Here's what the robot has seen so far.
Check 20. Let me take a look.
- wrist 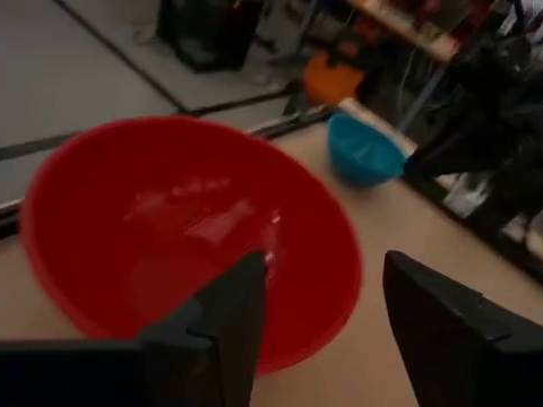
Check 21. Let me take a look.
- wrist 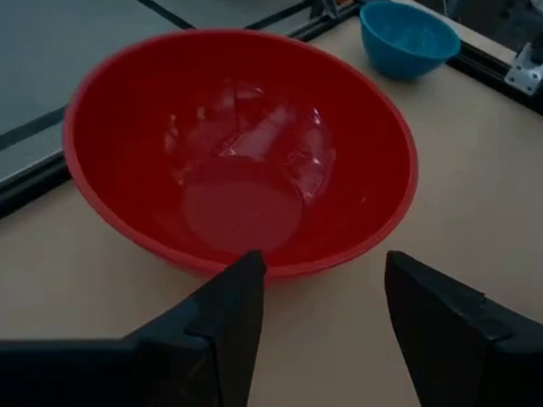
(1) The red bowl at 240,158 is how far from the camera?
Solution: 36.9 cm
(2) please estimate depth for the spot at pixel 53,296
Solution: 30.1 cm
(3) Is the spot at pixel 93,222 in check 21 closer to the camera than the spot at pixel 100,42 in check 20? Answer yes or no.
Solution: yes
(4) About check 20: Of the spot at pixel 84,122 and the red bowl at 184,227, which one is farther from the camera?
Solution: the spot at pixel 84,122
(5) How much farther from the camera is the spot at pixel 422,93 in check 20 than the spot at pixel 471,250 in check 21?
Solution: 277.5 cm
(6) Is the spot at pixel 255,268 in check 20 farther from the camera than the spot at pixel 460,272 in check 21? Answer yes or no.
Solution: no
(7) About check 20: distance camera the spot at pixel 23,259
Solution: 34.3 cm
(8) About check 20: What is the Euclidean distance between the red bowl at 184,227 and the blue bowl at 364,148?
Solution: 41.7 cm
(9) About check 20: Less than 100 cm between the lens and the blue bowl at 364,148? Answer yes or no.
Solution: yes
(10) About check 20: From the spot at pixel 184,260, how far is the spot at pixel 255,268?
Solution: 27.9 cm
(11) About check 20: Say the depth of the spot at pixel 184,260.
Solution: 35.8 cm
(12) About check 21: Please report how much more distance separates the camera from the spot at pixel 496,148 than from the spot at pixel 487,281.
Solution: 13.5 cm
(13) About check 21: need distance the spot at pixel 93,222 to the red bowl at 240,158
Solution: 14.7 cm
